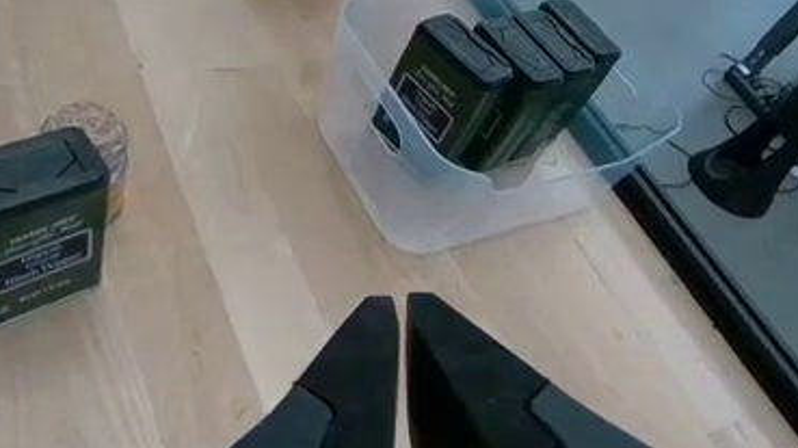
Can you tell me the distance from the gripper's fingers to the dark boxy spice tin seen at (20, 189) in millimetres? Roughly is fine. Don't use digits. One hundred ninety-seven millimetres
